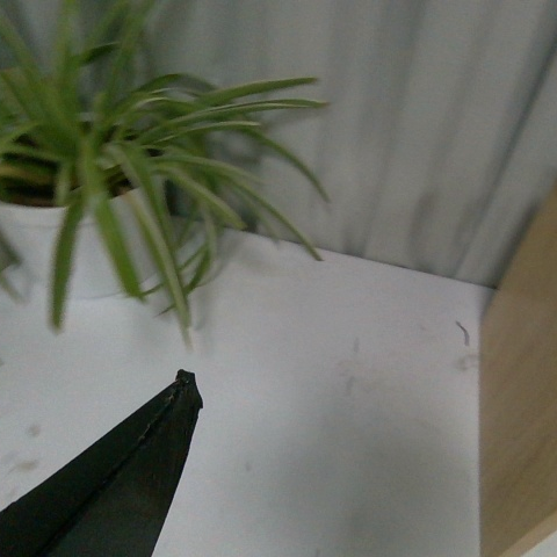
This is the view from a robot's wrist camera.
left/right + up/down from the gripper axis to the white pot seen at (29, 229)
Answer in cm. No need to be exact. 28 left, 9 down
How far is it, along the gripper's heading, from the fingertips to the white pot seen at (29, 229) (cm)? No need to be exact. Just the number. 30
